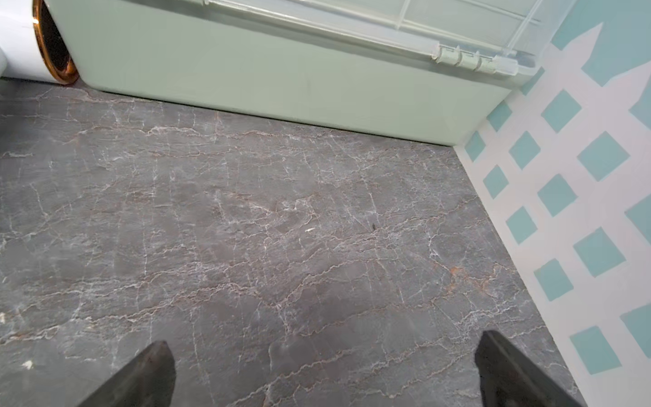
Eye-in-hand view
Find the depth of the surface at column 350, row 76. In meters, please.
0.268 meters
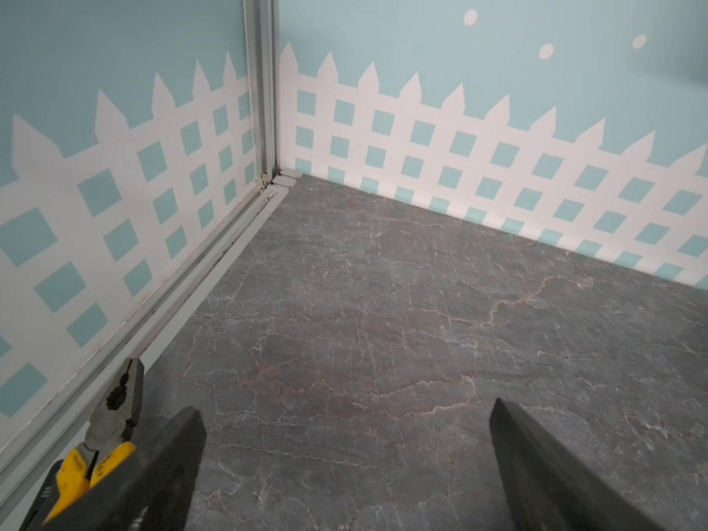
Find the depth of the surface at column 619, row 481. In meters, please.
0.240 meters
